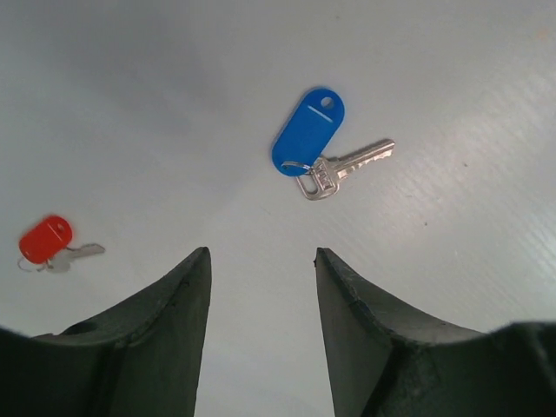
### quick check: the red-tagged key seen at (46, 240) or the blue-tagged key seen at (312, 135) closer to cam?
The blue-tagged key, by the look of it.

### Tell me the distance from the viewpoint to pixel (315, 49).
Roughly 17.2 cm.

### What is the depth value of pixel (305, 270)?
Looks like 23.3 cm.

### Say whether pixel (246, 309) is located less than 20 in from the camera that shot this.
yes

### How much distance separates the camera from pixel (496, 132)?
It's 18.0 cm away.

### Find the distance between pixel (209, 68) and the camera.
Roughly 18.2 cm.

